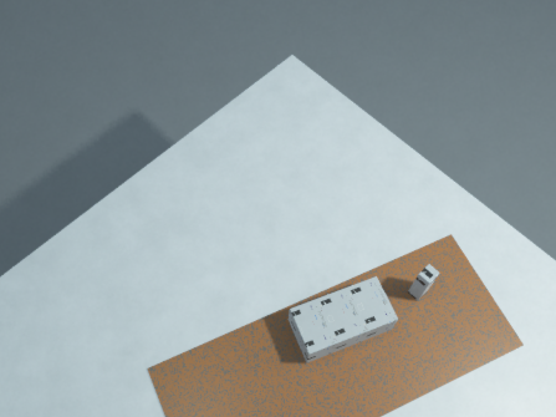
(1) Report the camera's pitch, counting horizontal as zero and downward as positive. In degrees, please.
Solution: 62 deg
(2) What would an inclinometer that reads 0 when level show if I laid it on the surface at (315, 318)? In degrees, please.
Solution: 0 deg
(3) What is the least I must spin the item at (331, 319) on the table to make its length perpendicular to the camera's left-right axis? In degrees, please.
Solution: 65 deg
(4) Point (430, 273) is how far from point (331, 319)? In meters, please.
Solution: 0.19 meters
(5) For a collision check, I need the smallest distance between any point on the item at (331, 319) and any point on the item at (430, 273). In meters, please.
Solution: 0.06 meters
